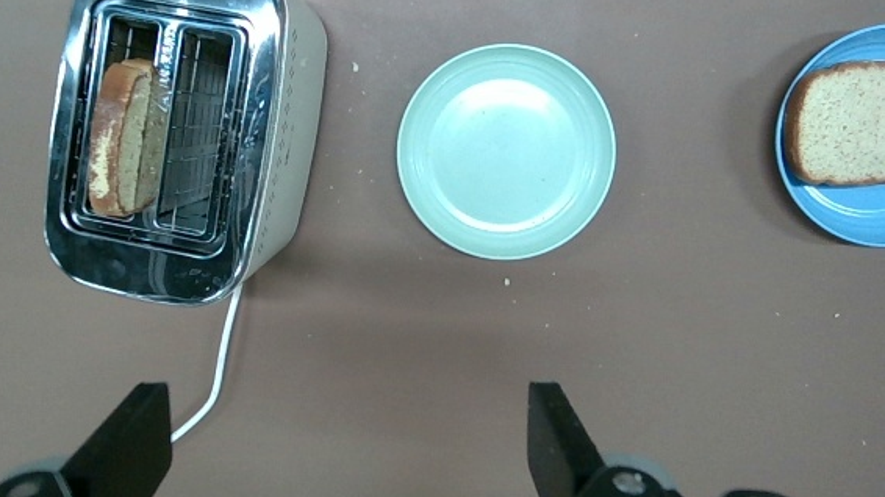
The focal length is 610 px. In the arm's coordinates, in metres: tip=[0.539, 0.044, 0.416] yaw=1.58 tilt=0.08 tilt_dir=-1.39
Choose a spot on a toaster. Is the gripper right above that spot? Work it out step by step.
Toaster: at (294, 97)
Spot straight below the gripper: (415, 187)
Error right in the picture: about -0.085 m
Error up in the picture: about 0.085 m
Picture right, in the arm's axes = (cos(yaw), sin(yaw)) = (cos(1.58), sin(1.58)) = (-0.009, 1.000)
Picture up, in the arm's axes = (-sin(yaw), cos(yaw)) = (-1.000, -0.009)
Move = error right * picture right + error up * picture up = -0.085 * (-0.009, 1.000) + 0.085 * (-1.000, -0.009) = (-0.084, -0.086) m
Target = tip + move = (0.539, 0.044) + (-0.084, -0.086) = (0.455, -0.042) m
Distance to move = sqrt((-0.084)^2 + (-0.086)^2) = 0.120 m
Lined up (within 0.02 m)? 0.120 >= 0.02, so no
